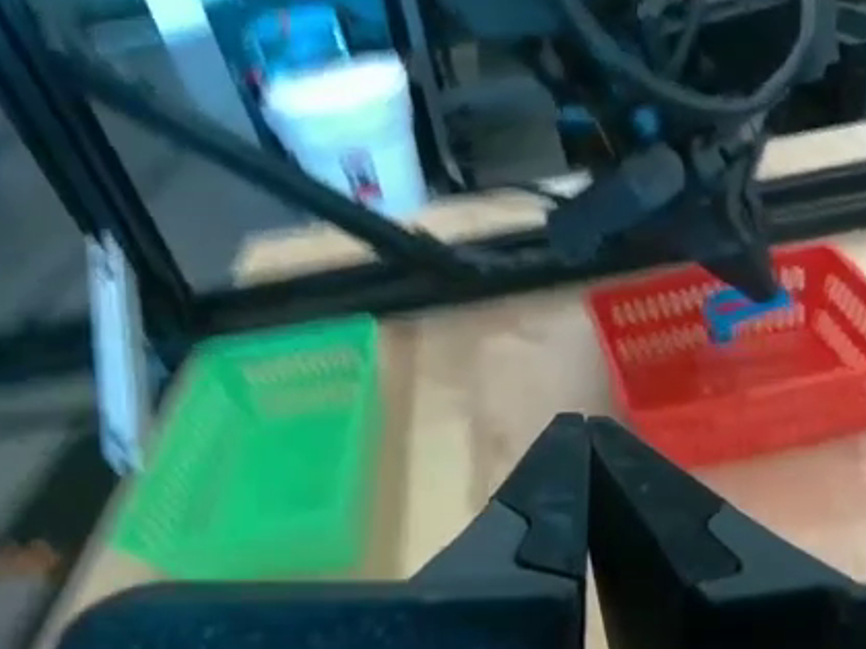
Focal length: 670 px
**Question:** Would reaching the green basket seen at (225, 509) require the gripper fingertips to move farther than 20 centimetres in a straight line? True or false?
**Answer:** True

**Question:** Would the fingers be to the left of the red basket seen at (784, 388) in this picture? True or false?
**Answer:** True

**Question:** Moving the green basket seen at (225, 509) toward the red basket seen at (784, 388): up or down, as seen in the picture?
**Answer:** Up

